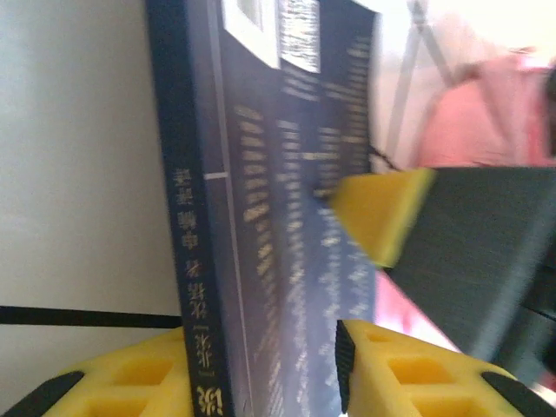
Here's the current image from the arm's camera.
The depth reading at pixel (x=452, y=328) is 9 centimetres.
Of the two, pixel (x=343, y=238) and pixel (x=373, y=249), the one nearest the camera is pixel (x=373, y=249).
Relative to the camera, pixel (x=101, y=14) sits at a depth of 8 centimetres.
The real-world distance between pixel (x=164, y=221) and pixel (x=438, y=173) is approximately 8 centimetres.
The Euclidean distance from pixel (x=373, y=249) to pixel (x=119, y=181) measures 8 centimetres.
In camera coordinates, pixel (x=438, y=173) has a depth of 10 centimetres.
